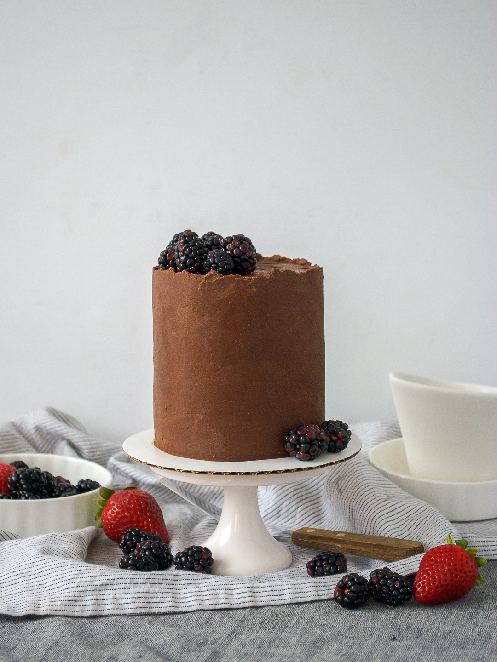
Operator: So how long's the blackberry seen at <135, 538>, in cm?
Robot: 2.6 centimeters
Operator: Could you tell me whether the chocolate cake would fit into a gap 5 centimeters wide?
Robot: No
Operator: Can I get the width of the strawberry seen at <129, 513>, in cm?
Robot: 3.9 centimeters
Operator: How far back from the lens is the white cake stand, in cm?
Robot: 64.3 centimeters
